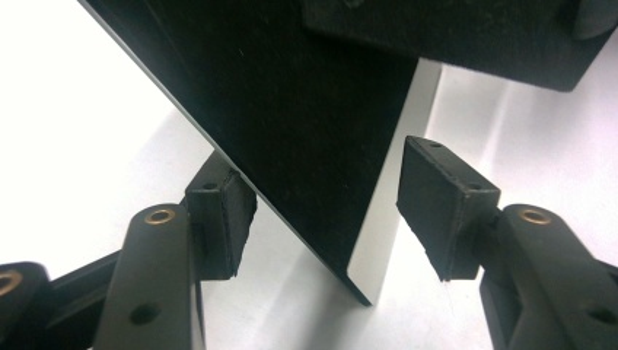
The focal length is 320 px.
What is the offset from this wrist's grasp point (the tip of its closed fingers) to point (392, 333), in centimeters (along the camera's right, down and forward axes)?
(3.3, 7.5, 3.3)

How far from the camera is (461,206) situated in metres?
0.07

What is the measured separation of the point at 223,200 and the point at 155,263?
0.95 inches

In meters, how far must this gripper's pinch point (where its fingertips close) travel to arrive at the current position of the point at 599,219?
0.16

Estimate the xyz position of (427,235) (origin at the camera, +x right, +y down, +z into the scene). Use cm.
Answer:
(3.5, 1.8, 9.3)

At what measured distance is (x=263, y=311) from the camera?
14.7cm

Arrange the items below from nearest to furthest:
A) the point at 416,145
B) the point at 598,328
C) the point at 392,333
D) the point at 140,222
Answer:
the point at 598,328 → the point at 140,222 → the point at 416,145 → the point at 392,333

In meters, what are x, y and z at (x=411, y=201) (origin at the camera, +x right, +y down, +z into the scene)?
(0.034, 0.009, 0.103)

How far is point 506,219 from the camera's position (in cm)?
6.9

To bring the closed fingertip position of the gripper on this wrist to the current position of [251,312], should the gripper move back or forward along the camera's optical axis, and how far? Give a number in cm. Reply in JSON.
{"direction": "forward", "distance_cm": 3.9}

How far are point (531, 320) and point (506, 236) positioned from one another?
0.02 m

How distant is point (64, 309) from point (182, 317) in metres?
0.03

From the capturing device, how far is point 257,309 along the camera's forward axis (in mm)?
148

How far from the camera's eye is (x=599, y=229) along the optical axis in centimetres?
16.1

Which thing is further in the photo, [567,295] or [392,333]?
[392,333]

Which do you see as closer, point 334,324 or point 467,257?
point 467,257

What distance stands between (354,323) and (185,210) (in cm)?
10.4

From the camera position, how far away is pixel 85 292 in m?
0.06

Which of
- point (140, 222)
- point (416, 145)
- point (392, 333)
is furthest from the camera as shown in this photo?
point (392, 333)

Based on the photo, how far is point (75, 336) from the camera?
61mm

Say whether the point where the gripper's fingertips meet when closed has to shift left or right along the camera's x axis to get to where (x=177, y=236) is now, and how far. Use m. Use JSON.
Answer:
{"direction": "left", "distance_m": 0.032}

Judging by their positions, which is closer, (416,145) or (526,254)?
(526,254)

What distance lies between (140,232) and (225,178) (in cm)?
2.4

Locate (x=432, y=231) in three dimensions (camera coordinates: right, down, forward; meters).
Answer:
(0.035, 0.016, 0.090)

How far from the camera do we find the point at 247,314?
14.7cm

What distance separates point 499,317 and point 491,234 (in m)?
0.02

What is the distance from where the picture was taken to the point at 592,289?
5.2cm
